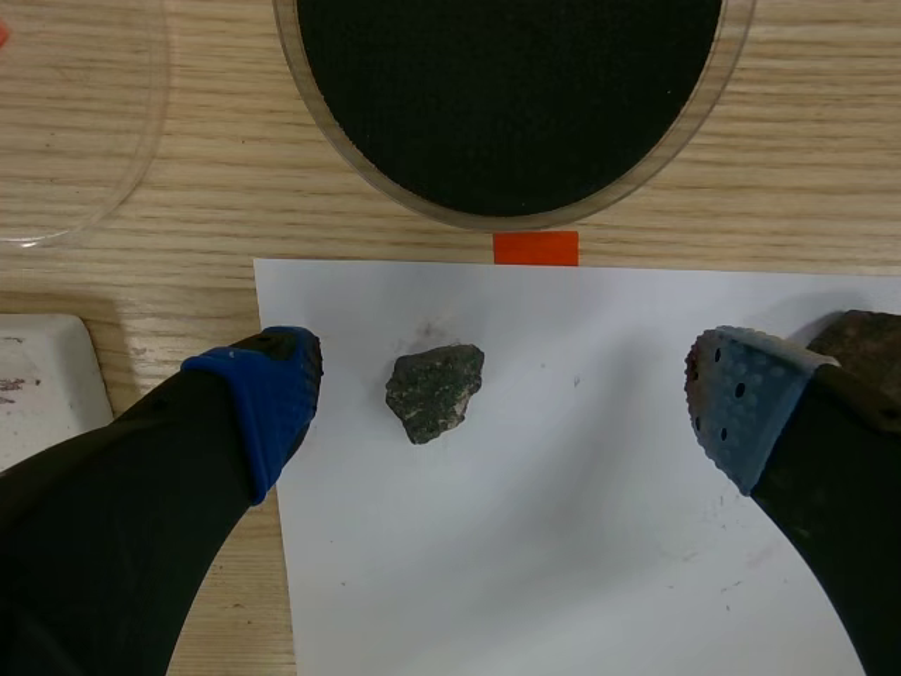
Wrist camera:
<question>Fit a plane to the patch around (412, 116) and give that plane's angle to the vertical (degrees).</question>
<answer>Around 88 degrees</answer>
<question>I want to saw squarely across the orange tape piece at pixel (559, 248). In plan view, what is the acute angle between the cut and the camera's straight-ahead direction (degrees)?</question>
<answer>Around 0 degrees</answer>
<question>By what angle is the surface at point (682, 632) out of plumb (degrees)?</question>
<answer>Around 89 degrees</answer>
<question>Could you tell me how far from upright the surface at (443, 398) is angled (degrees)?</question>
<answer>Around 73 degrees</answer>
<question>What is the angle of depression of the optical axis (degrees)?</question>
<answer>Around 69 degrees</answer>
